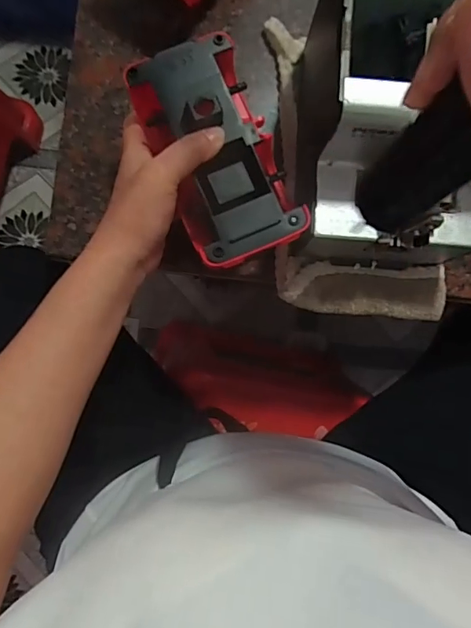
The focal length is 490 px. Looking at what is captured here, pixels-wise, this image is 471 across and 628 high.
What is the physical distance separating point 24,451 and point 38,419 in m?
0.02

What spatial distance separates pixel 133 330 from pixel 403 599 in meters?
0.94

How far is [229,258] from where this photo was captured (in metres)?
0.33

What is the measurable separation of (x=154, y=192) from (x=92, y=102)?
0.17 meters

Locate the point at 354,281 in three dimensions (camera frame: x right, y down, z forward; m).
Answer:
(0.100, -0.027, 0.408)

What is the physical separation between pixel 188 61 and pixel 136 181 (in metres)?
0.10

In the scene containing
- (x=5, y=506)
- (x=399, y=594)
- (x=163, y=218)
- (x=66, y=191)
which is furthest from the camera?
(x=66, y=191)

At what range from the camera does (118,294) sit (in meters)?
0.32

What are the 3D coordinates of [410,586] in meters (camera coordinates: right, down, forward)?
(0.059, 0.092, 0.166)

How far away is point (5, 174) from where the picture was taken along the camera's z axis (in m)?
1.01

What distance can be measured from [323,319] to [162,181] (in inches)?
31.75

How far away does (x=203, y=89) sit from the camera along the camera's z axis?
0.33 meters

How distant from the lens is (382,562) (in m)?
0.18

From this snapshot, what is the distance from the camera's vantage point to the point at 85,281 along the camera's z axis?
0.31m

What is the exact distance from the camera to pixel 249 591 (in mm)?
162

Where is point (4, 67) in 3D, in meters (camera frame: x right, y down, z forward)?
(-0.505, -0.538, 1.064)

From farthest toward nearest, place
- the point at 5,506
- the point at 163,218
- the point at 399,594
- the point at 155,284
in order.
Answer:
the point at 155,284, the point at 163,218, the point at 5,506, the point at 399,594

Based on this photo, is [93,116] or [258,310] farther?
[258,310]

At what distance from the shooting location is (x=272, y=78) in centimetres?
43.1

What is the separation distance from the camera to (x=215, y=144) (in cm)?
32.1

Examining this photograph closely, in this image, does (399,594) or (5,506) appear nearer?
(399,594)

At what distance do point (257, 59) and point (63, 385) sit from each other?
32.4 cm

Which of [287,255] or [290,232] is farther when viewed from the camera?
[287,255]
